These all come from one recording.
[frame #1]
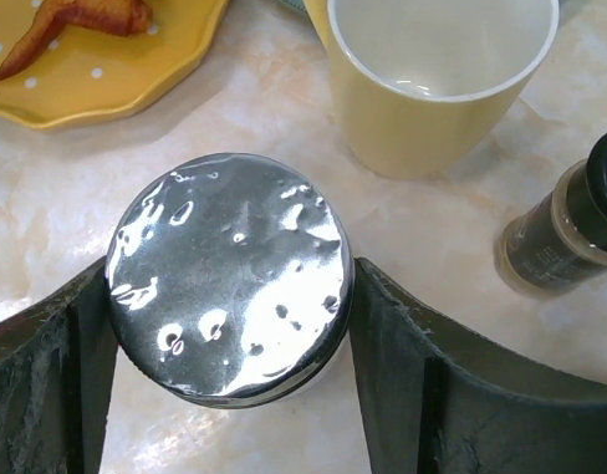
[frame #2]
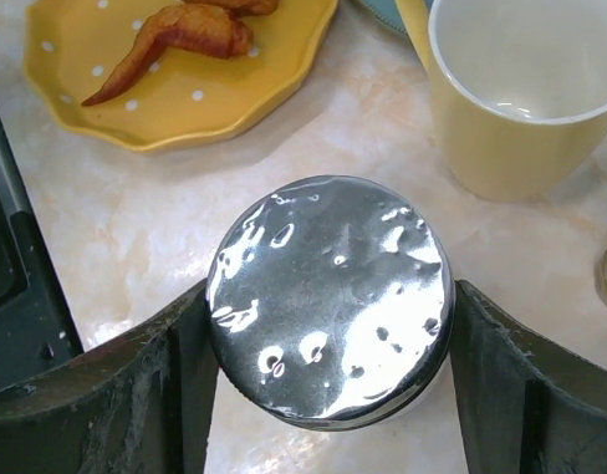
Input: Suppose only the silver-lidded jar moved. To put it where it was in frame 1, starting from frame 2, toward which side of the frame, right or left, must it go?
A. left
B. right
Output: A. left
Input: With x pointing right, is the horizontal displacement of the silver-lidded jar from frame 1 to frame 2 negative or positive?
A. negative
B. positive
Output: B. positive
